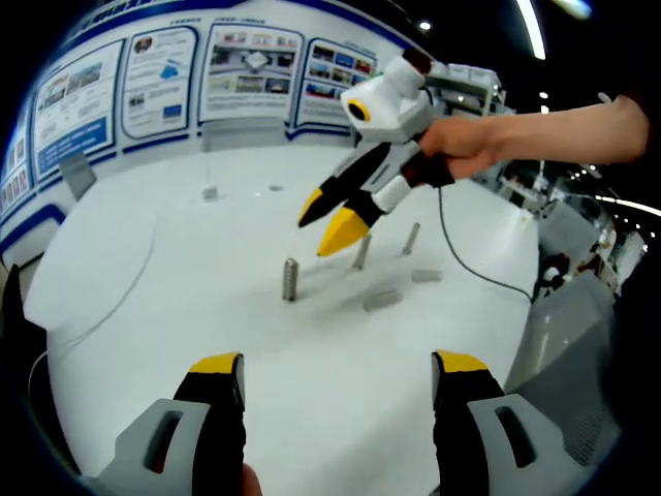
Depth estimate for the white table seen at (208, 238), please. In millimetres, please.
320 millimetres.
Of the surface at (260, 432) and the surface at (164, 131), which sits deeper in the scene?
The surface at (164, 131).
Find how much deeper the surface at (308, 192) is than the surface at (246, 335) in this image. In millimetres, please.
328 millimetres.
